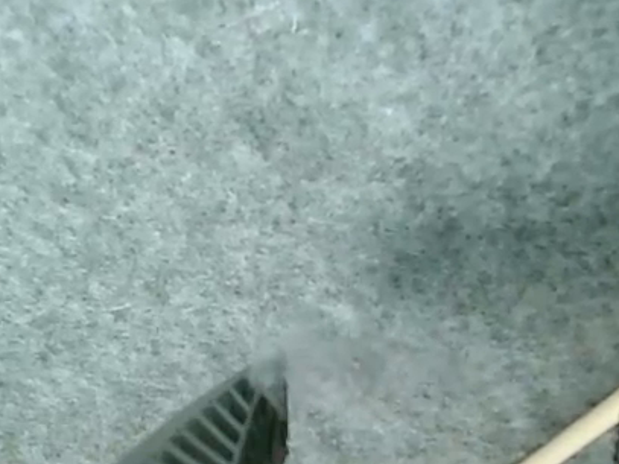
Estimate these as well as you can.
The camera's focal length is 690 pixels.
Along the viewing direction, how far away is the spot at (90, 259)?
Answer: about 15.2cm
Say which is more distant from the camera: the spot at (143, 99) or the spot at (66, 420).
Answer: the spot at (66, 420)
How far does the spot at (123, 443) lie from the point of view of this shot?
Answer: about 18.8cm
